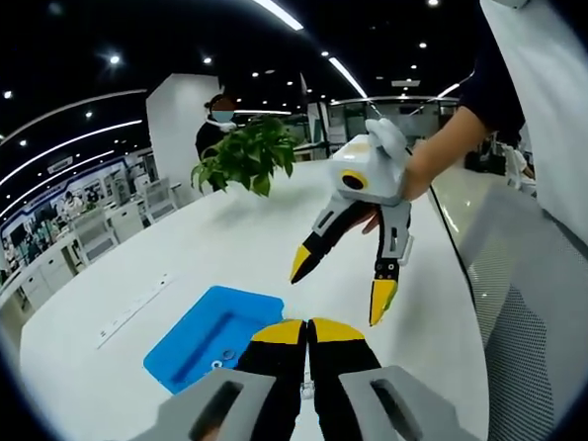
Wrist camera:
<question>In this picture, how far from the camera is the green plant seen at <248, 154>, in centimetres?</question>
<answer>Approximately 61.0 centimetres</answer>
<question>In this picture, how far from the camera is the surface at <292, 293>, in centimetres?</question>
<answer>Approximately 32.6 centimetres</answer>
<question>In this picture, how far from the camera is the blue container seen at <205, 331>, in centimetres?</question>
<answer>Approximately 25.1 centimetres</answer>
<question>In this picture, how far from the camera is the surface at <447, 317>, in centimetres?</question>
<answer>Approximately 20.1 centimetres</answer>
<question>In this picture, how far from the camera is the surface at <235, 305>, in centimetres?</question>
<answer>Approximately 28.1 centimetres</answer>
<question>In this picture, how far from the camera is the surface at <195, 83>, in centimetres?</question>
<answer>Approximately 269.9 centimetres</answer>
